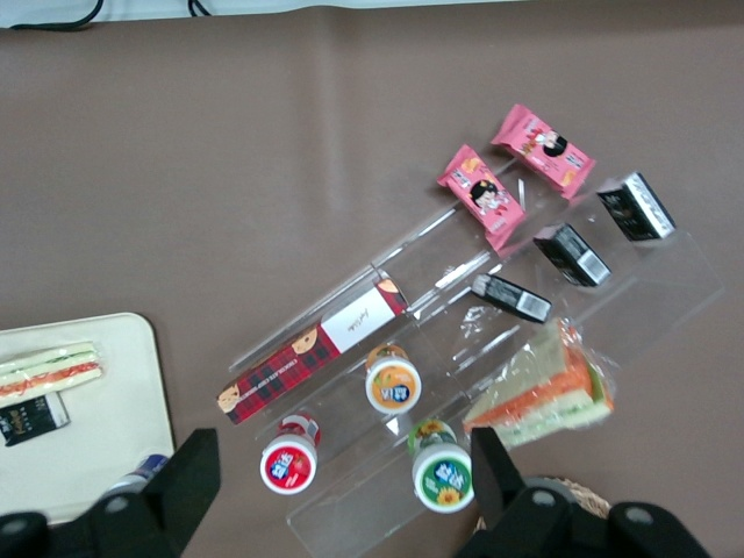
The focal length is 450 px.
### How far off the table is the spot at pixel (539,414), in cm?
21.5 cm

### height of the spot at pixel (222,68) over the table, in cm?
0.0 cm

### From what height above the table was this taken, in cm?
60.2 cm

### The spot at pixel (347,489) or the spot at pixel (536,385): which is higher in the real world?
The spot at pixel (536,385)

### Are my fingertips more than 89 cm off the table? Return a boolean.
False

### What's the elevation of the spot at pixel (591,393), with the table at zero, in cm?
24.5 cm

